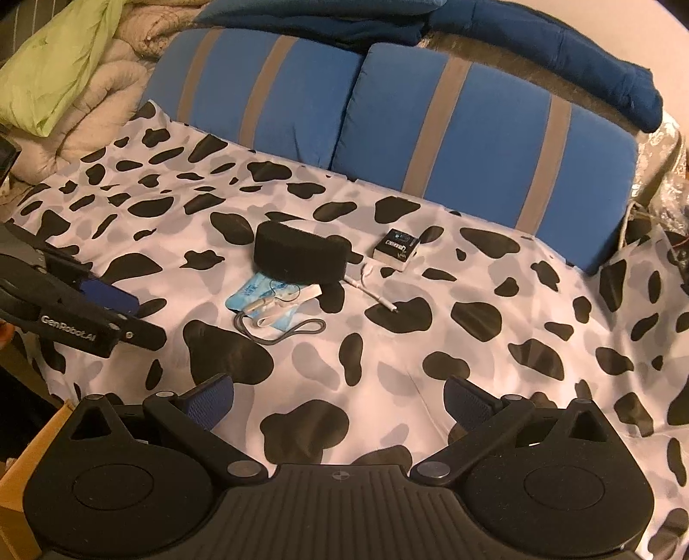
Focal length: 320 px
### Say whether the spot at pixel (x=199, y=311) is located less than 50 centimetres from the camera that shot this.
Yes

### From where the camera is, is the spot at pixel (x=562, y=481) the more distant one compared to the spot at pixel (x=377, y=79)?
No

### From the camera, how far is the spot at pixel (x=328, y=71)? Roughly is fine. Spell it out.
Fifty-six centimetres

### I'd like to know which is nearer the camera: the spot at pixel (x=247, y=526) or the spot at pixel (x=156, y=108).
The spot at pixel (x=247, y=526)

### Find the depth of the spot at pixel (x=252, y=200). Roughly is fine. Spell it out.
Fifty-one centimetres

